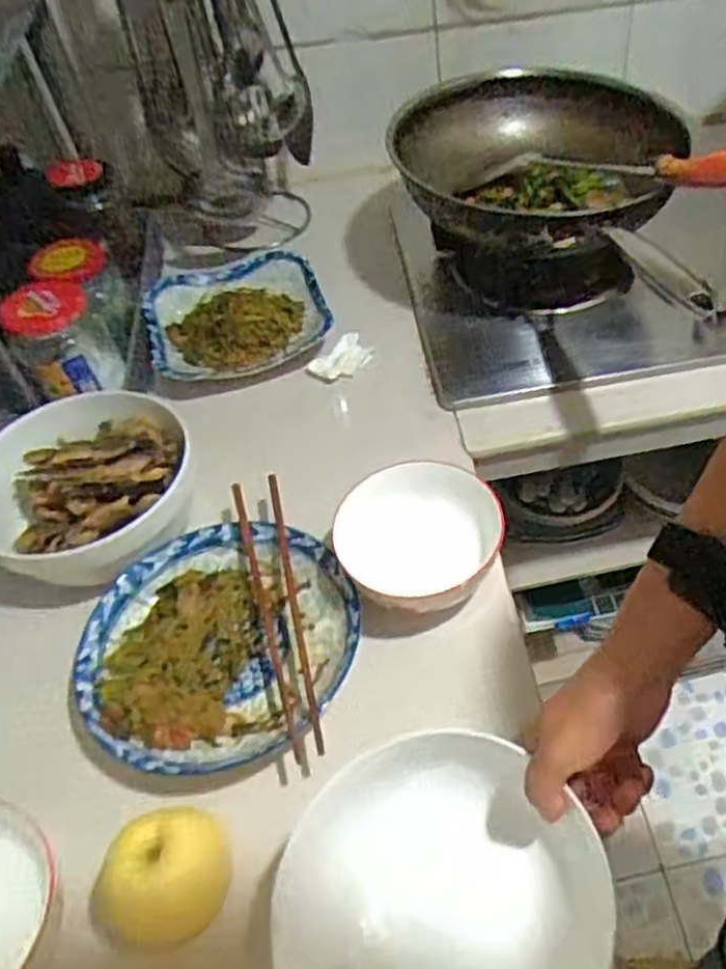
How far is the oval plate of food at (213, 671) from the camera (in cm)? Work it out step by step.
Endpoints: (76, 649), (358, 649)
Physical span ≈ 21.0 cm
Span in the image = 358 - 76 = 282 px
Focal length ≈ 770 px
Distance from the camera = focal length * physical span / span in the image = 770 * 21.0 / 282 = 57.3 cm
